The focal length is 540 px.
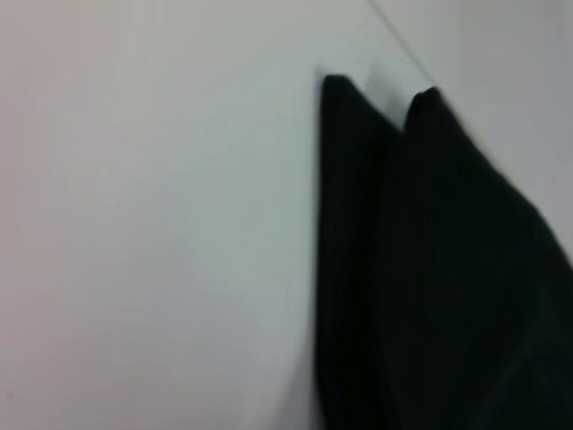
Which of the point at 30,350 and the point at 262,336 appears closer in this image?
the point at 30,350

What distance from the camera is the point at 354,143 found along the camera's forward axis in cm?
26.6

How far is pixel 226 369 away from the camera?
17.6cm

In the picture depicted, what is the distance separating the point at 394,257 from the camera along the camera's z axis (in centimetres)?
25.8

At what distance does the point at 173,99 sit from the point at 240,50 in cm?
5.0

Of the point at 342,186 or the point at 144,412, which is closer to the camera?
the point at 144,412

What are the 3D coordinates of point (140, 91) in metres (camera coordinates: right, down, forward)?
(-0.048, -0.041, 0.181)

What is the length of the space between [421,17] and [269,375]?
0.290 metres

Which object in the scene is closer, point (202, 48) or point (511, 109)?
point (202, 48)

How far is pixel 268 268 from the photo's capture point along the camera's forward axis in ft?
0.671

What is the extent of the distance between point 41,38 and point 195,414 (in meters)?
0.119

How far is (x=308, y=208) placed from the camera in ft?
0.763

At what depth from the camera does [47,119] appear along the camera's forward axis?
0.153m

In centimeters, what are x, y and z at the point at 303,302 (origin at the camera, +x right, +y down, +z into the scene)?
(0.7, 3.4, 21.4)

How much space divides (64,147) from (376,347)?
153 millimetres

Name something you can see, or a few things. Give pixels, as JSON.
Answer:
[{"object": "layered shirt", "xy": [429, 270]}]

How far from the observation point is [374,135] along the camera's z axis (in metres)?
0.282

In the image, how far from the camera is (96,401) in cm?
14.1
